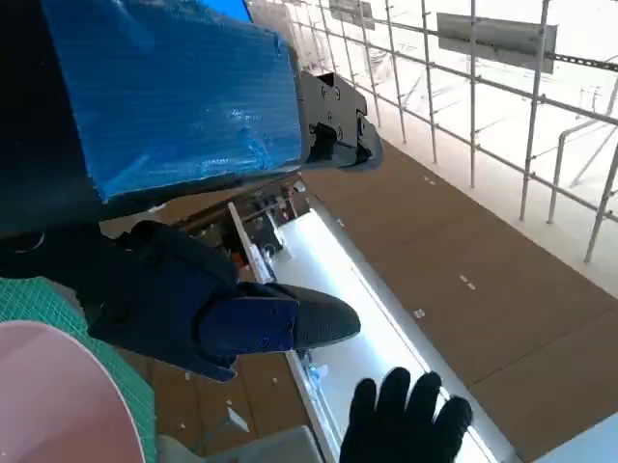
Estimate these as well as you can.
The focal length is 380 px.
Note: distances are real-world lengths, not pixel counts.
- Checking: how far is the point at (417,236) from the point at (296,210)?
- 4.1 ft.
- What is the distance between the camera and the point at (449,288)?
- 7.4 ft.
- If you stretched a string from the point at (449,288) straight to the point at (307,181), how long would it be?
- 5.6 ft.
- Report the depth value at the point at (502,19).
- 8.6 ft.
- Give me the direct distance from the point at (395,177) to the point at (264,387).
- 6.7 ft.
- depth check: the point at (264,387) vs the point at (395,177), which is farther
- The point at (395,177).
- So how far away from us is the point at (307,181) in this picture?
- 11.5 ft.
